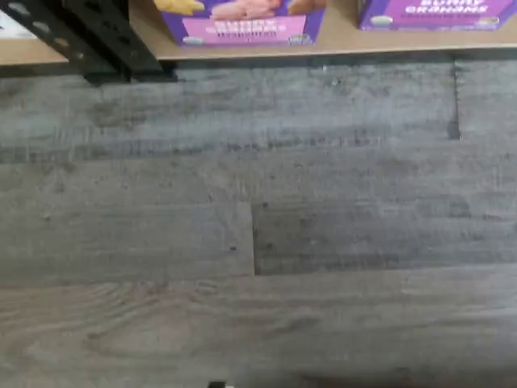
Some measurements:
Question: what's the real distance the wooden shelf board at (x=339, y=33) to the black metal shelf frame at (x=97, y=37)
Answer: 23.5 centimeters

